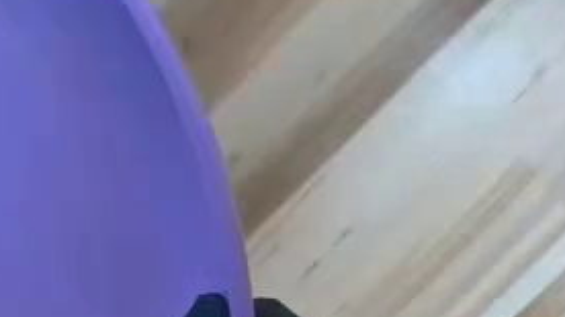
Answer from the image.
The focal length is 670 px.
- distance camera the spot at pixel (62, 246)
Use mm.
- about 128 mm
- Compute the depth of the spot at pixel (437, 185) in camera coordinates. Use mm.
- about 255 mm
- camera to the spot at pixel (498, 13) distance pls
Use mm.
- about 259 mm
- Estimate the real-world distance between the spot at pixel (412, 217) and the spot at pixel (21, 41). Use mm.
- about 170 mm
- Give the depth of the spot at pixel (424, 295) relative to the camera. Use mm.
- about 253 mm
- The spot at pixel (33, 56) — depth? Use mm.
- about 122 mm
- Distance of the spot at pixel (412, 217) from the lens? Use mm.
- about 254 mm
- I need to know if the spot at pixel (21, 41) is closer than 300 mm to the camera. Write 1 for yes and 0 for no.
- 1
